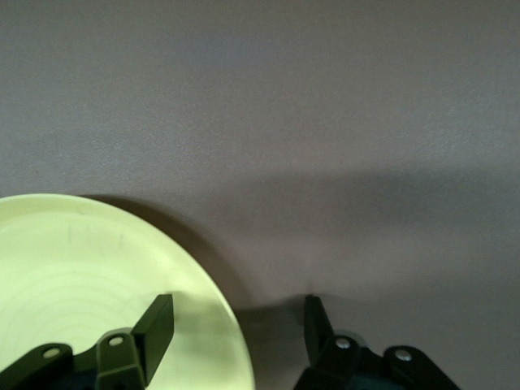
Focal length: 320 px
<question>Would you need to slide right to line up with the yellow plate at (81, 275)? Reply YES or NO.</question>
<answer>NO</answer>
<question>How far should the fingers shift up or down, in the wrist frame, to be in line with the yellow plate at (81, 275)? [centimeters]</question>
<answer>2.3 up</answer>
